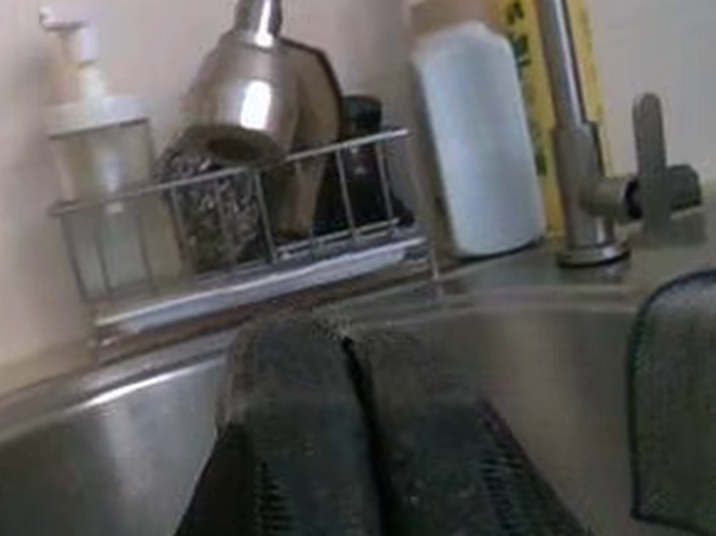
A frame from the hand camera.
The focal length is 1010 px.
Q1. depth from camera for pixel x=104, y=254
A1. 54.1 cm or so.

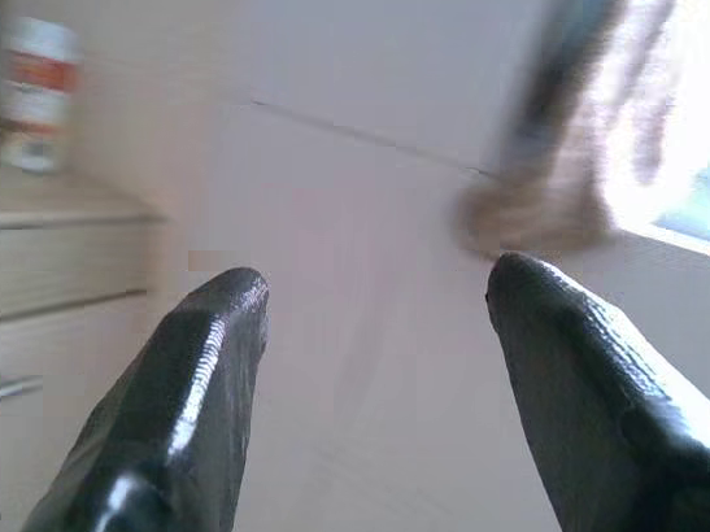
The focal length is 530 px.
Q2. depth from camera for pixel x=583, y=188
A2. 31.7 cm or so.

